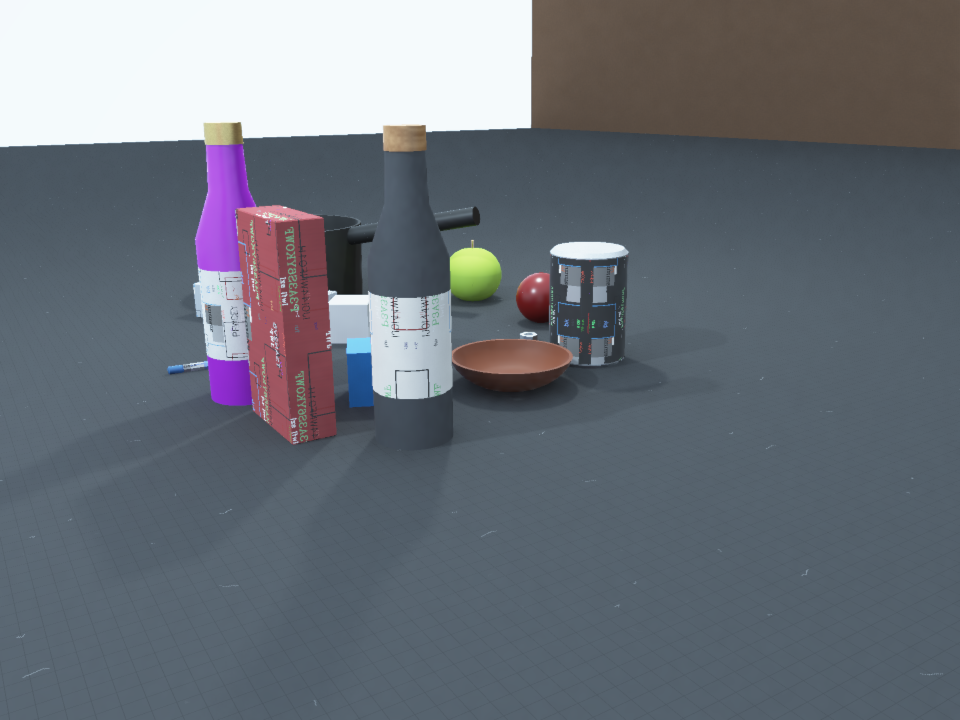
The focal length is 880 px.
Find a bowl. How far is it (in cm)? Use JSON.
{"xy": [511, 362], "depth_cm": 83.3}
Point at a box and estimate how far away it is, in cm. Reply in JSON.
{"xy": [287, 320], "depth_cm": 63.7}
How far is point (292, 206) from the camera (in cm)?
205.6
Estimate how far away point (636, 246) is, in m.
1.490
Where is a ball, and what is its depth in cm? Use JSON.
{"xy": [534, 297], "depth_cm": 97.4}
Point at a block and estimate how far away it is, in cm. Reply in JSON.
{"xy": [349, 318], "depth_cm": 92.0}
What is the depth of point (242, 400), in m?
0.748
